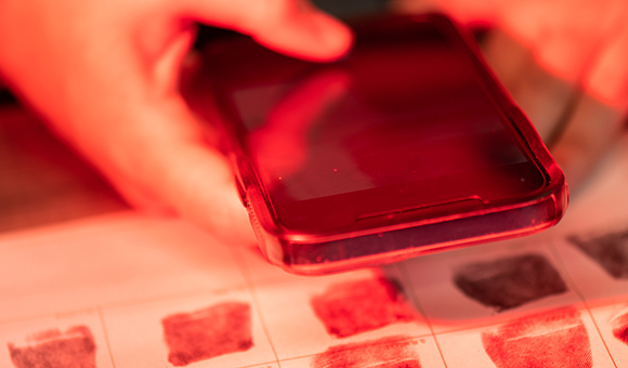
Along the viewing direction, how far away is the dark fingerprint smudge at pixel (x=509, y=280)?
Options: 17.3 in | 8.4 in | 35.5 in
8.4 in

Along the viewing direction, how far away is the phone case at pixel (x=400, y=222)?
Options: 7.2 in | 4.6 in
7.2 in

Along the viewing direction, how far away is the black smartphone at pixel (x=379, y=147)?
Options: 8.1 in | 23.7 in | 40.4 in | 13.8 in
8.1 in

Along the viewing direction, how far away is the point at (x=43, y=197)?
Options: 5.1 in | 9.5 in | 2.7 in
9.5 in

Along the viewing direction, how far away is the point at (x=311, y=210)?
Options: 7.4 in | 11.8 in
7.4 in

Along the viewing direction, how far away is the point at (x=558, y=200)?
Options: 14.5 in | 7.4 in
7.4 in

